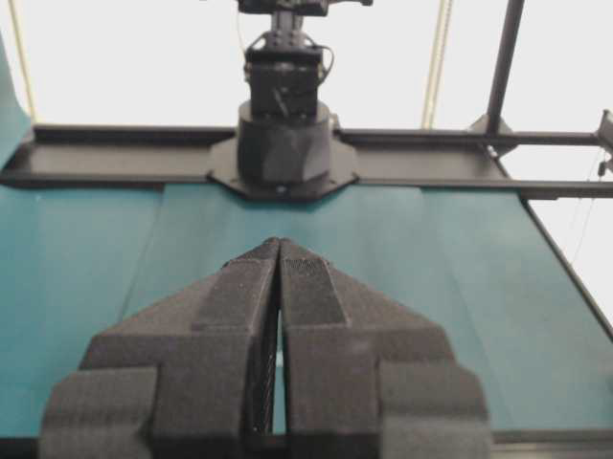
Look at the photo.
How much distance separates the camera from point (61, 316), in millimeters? ~565 millimeters
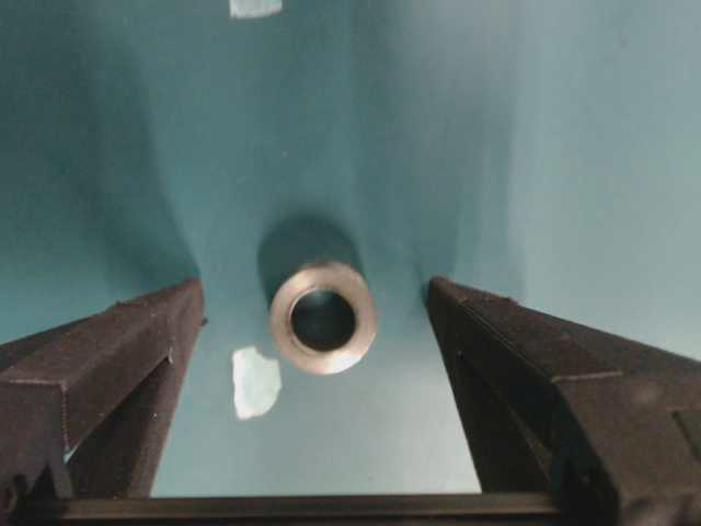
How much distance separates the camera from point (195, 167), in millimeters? ~153 millimeters
